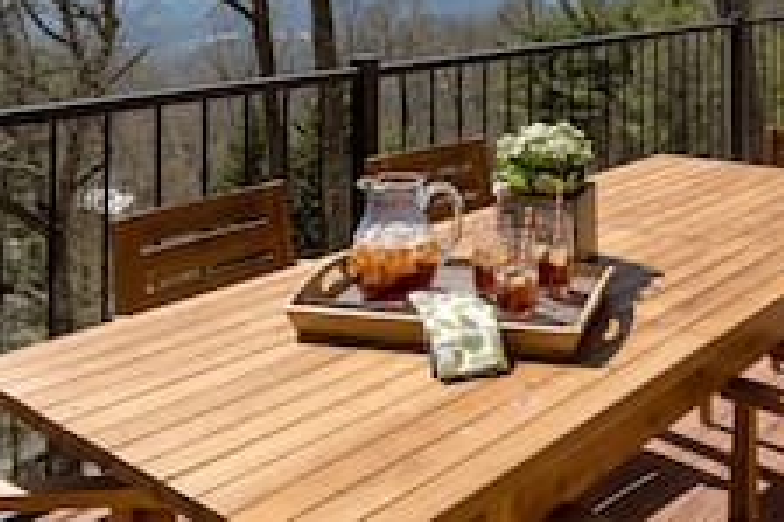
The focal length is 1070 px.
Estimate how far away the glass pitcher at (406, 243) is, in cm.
181.3
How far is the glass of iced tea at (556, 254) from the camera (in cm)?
186.2
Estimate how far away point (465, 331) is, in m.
1.604
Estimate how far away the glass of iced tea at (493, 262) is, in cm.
180.6
